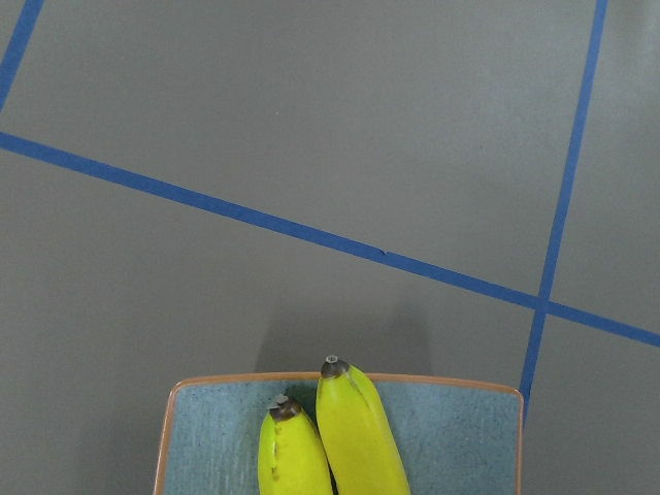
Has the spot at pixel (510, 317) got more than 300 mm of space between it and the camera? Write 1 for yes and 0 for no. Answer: 1
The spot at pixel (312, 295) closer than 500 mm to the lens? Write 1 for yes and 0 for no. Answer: 1
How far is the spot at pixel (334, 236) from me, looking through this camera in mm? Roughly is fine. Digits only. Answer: 341
